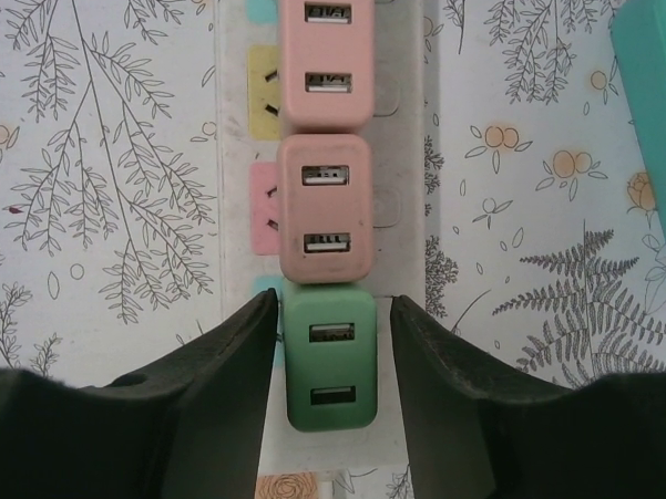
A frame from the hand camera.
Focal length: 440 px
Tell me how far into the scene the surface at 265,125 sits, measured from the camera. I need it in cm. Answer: 15.6 cm
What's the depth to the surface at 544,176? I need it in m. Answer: 0.202 m
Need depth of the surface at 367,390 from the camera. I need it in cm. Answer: 12.2 cm
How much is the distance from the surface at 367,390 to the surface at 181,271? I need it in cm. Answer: 10.4 cm
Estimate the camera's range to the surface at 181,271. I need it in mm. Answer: 187 mm
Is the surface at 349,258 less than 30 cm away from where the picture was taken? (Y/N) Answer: Y
